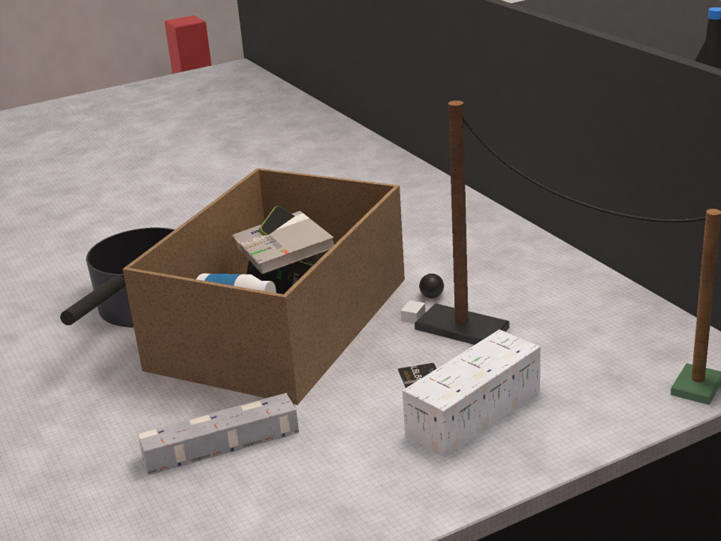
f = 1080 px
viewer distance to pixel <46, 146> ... 8.1 ft
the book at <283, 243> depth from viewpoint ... 5.3 ft
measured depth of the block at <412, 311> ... 5.4 ft
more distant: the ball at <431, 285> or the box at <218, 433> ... the ball
